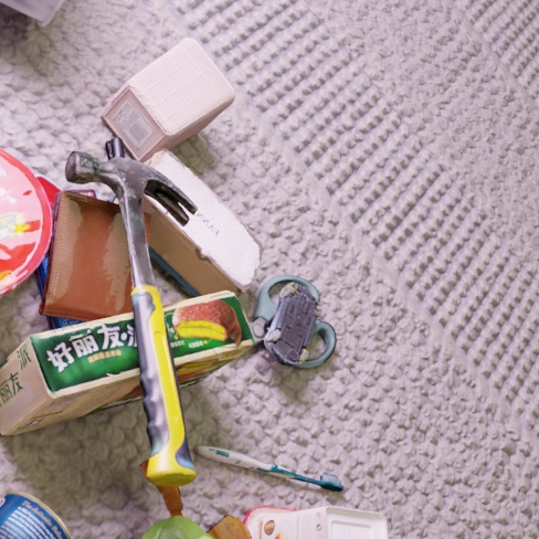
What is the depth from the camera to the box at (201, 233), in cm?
108.2
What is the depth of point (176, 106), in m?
1.08
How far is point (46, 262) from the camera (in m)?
1.01
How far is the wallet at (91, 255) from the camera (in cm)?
98.6
